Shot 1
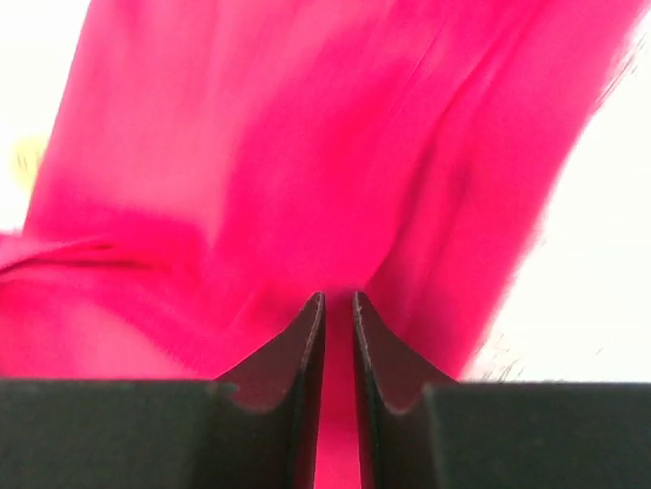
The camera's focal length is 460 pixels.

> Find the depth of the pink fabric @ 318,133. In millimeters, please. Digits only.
158
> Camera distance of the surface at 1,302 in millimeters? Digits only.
213
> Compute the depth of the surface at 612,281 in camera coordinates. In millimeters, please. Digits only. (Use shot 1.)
152
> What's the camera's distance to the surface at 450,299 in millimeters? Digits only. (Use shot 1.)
161
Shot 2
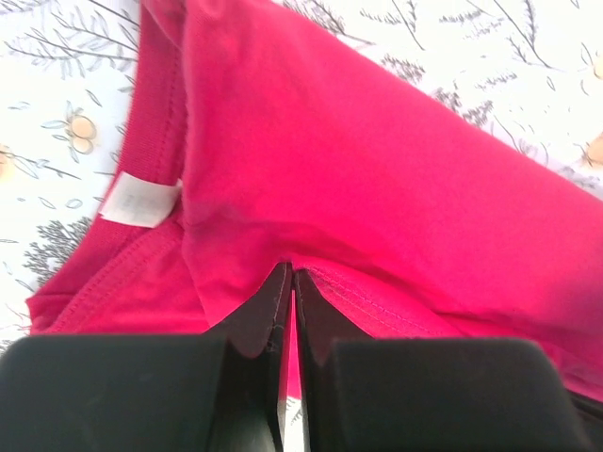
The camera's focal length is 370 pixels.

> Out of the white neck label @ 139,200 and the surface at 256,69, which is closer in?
surface at 256,69
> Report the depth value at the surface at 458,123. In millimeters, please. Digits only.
147
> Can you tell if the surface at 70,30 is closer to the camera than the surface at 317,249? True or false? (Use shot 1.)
false
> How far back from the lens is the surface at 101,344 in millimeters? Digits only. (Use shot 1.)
199
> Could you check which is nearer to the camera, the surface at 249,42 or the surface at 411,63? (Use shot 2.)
surface at 249,42
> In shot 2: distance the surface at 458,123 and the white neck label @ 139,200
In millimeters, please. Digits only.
133
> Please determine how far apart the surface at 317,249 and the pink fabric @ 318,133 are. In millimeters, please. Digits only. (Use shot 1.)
40
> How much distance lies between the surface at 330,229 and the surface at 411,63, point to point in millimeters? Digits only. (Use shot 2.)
76
